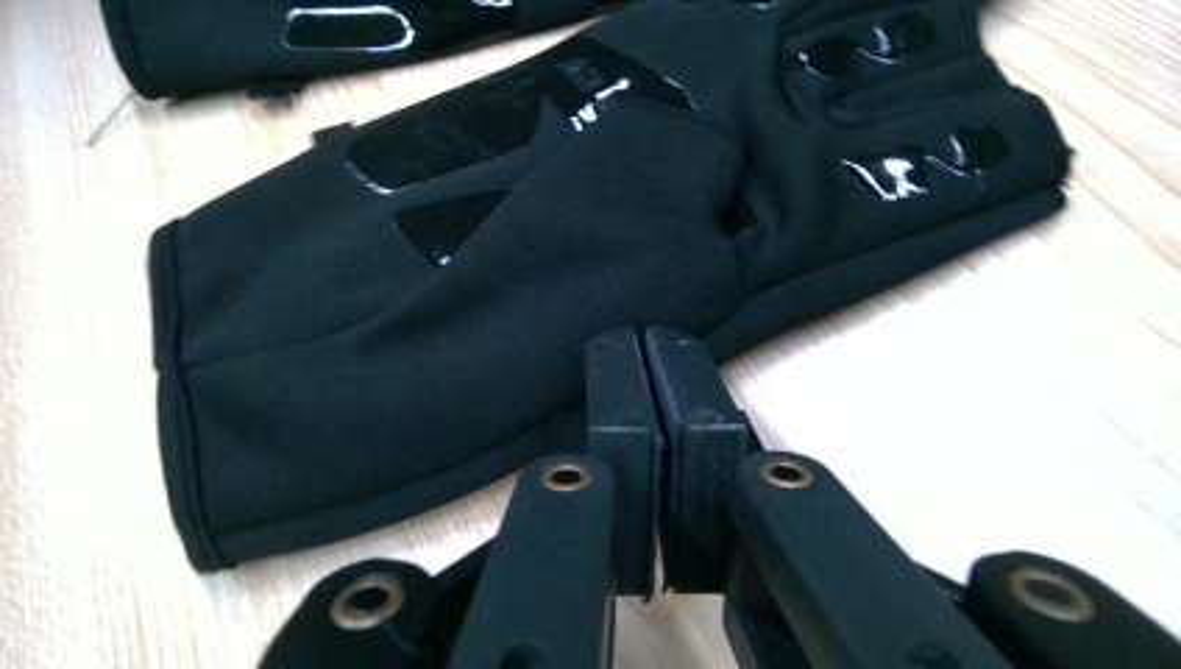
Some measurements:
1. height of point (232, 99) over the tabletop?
It's 0.0 inches up.
